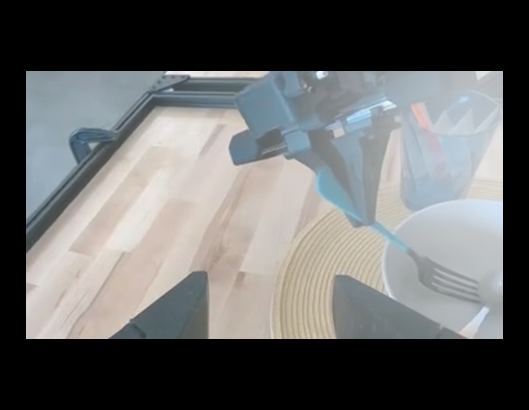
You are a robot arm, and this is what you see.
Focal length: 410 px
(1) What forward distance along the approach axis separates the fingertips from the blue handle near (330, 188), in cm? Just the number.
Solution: 21.7
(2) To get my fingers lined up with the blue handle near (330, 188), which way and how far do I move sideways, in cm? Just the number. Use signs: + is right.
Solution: +6.3
